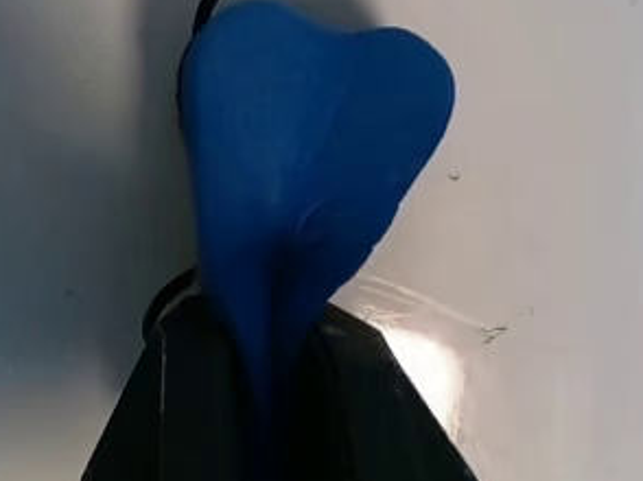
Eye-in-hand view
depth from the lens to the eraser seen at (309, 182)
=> 4.3 in
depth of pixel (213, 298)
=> 4.1 in
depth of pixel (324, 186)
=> 4.3 in
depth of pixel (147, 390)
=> 3.6 in
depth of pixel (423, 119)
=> 4.4 in
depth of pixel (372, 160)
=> 4.3 in
